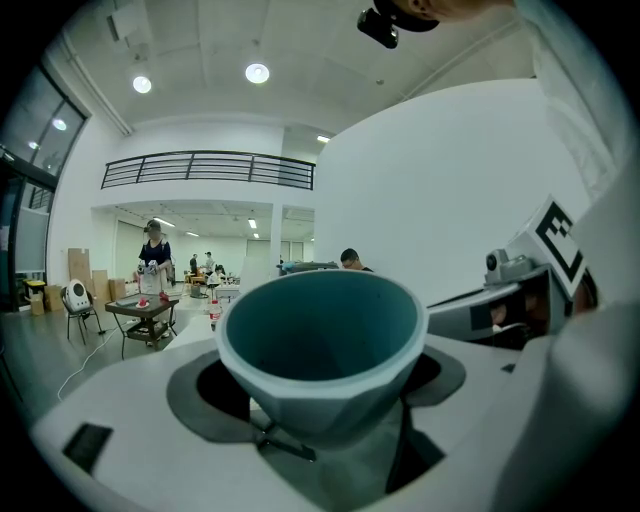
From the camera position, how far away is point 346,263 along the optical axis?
4.806ft

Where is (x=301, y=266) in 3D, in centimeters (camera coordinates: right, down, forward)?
(-22.8, 9.5, 173.5)

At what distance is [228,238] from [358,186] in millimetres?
5533

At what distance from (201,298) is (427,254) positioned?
237.52 inches

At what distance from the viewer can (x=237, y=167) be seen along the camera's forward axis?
9.561ft

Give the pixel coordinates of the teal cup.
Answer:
[320,340]

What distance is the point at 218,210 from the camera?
343.2cm

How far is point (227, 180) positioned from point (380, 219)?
10.414ft

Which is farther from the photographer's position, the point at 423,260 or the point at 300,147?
the point at 300,147

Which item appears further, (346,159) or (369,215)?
(346,159)

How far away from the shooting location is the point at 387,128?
1.345 meters

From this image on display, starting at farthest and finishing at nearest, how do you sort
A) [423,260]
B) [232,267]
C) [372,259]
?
[232,267] > [372,259] > [423,260]

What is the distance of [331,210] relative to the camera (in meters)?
2.555

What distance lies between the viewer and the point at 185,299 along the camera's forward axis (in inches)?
156.12

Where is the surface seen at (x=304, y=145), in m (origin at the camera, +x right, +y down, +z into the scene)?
(-0.530, -3.570, 4.126)

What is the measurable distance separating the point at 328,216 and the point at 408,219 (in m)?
1.638

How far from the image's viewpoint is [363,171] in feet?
5.828

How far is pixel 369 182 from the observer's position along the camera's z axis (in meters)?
1.678
